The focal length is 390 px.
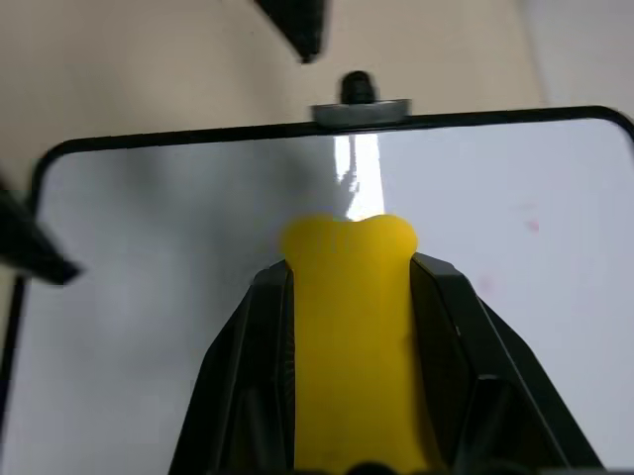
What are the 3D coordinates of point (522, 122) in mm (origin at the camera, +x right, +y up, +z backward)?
(66, 36, -121)

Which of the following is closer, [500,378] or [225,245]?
[500,378]

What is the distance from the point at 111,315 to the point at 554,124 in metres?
0.143

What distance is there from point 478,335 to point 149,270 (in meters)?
0.086

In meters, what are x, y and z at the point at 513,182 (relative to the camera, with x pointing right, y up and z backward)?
(0.061, 0.016, -0.117)

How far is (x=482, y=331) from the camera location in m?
0.068

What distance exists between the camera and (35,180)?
11.8 cm

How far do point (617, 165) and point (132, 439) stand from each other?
0.519 feet

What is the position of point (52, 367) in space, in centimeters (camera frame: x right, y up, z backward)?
(-6.9, -3.5, -10.3)

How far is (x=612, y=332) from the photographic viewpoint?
0.345 feet

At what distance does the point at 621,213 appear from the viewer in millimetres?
114

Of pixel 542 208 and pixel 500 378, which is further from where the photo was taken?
pixel 542 208

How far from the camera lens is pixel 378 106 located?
0.120 meters

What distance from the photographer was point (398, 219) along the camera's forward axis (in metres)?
0.099

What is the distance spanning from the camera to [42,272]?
3.22 inches

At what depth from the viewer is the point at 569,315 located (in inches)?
4.20

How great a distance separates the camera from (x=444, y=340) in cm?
7.2

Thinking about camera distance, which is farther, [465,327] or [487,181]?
[487,181]

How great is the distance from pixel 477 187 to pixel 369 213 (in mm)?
34

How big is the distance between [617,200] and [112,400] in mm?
153

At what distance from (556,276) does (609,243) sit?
2.0 cm
